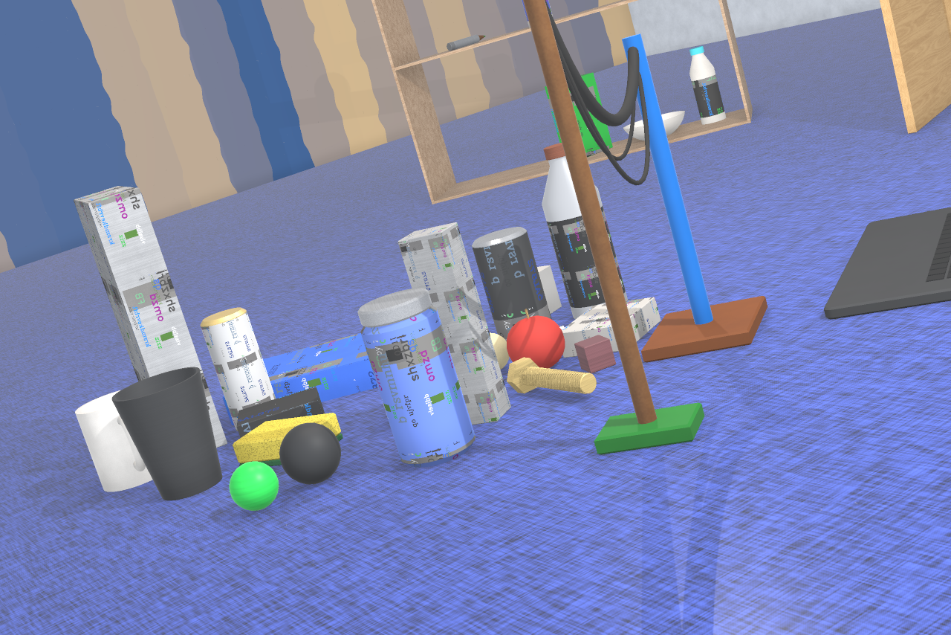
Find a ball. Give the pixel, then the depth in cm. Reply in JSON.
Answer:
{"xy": [310, 453], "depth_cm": 118.8}

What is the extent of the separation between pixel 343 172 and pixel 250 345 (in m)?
3.087

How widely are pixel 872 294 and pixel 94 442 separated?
2.639ft

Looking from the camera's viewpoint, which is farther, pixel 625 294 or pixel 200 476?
pixel 625 294

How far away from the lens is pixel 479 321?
4.079 ft

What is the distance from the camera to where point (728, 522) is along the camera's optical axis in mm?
879

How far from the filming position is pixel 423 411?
1.154 m

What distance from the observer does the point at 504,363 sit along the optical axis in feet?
4.616

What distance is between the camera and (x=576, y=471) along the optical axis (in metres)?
1.054

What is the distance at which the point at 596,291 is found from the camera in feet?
4.962

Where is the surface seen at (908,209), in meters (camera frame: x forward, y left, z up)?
(1.599, -0.527, 0.132)

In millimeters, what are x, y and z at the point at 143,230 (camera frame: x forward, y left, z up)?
(1391, 352, 93)

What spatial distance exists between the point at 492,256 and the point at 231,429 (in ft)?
1.177

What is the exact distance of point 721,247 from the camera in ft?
5.553

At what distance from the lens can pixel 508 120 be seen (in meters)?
4.618

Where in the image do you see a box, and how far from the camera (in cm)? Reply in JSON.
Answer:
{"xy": [140, 287], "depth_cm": 139.6}

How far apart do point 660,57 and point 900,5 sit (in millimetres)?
3463

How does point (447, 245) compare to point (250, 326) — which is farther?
point (250, 326)

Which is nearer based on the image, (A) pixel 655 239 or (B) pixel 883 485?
(B) pixel 883 485
